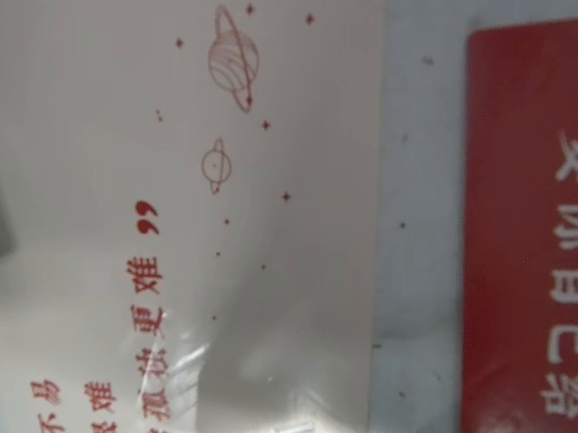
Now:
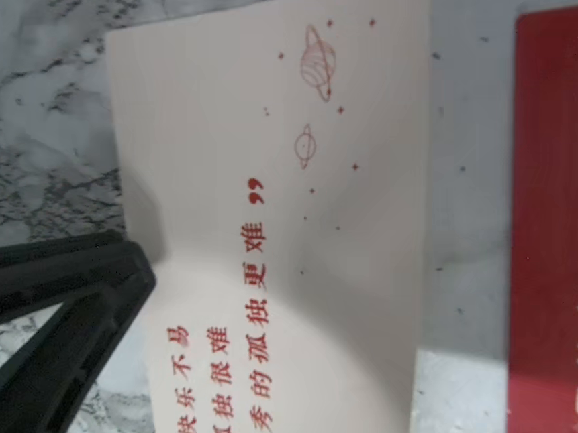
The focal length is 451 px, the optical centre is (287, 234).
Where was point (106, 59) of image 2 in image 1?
out of view
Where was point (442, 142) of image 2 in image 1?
[377, 192]
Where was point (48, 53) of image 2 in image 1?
out of view
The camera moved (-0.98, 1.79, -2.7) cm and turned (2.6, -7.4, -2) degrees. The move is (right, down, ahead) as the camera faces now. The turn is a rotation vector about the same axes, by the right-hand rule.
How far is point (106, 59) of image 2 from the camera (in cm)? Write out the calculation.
Match in image 1: out of view, so can't triangulate
Depth ≈ 13.8 cm
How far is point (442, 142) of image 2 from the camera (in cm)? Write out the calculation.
Match in image 1: (377, 192)
Lens distortion: small, but non-square pixels can throw off triangulation
Depth ≈ 10.9 cm
